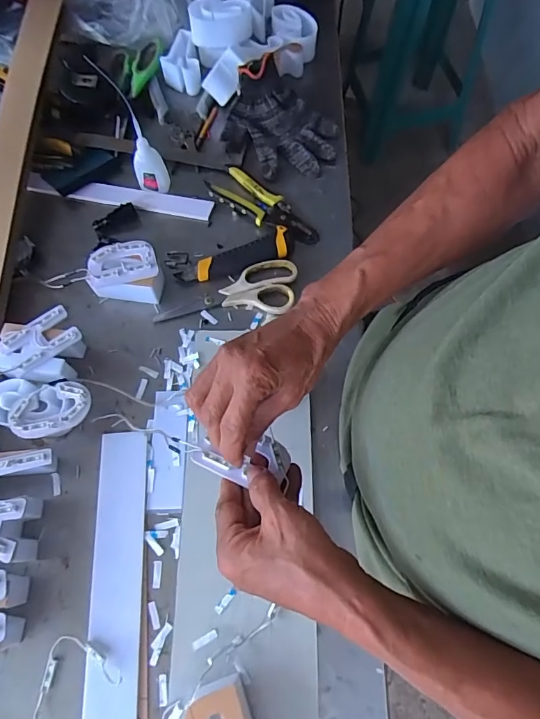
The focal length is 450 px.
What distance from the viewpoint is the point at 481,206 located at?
0.35 metres

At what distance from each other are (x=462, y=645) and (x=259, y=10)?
0.92 metres

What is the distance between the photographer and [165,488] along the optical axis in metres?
0.48

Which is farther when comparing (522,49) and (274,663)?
(522,49)

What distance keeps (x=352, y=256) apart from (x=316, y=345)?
0.09 metres

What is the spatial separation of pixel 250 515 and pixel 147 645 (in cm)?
20.6

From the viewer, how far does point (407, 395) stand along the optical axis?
0.978ft

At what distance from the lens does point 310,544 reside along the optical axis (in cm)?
29.4

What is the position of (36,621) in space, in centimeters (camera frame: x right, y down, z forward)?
(-23.1, 25.9, 44.1)

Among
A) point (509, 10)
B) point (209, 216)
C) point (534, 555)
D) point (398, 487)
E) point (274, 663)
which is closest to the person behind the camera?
point (534, 555)

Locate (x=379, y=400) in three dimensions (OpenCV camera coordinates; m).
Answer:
(0.080, 0.030, 0.325)

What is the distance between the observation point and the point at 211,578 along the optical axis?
0.45m

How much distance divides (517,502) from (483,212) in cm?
22.8

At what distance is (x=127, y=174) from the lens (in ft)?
2.20

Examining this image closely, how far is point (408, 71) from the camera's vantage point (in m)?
1.67

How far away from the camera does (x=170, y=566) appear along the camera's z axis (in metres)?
0.46

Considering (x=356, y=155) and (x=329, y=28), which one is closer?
(x=329, y=28)

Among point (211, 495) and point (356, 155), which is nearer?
point (211, 495)

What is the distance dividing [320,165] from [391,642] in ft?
1.96

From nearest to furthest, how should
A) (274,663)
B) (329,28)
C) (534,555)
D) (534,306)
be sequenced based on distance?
(534,555) < (534,306) < (274,663) < (329,28)

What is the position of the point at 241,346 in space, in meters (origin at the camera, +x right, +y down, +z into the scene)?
(-0.022, -0.010, 0.336)

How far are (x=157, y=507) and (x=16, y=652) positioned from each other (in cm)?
18.2

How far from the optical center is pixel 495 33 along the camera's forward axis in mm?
1484
